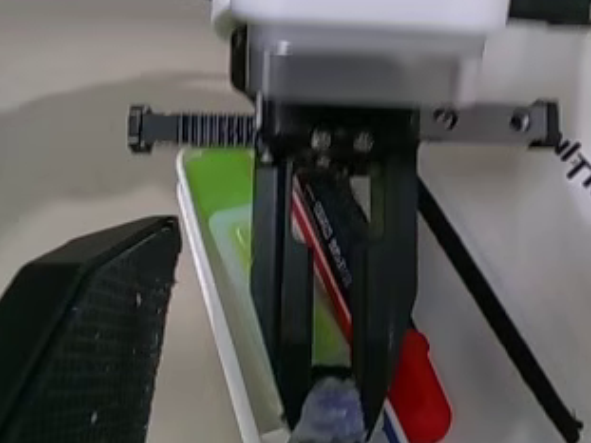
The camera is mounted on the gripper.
So how far away from us is the spot at (514, 333) in this picture?
A. 43.4 cm
B. 22.9 cm
C. 12.1 cm
D. 82.5 cm
B

So how far away from us is the spot at (322, 109) in this picture?
A. 17.0 cm
B. 7.9 cm
A

So how far away from us is the spot at (474, 417) in this picture?
A. 22.1 cm
B. 6.4 cm
C. 11.9 cm
A

So how far away from us is the spot at (531, 194) in this picture?
A. 69.9 cm
B. 23.5 cm
C. 40.5 cm
D. 13.6 cm
B

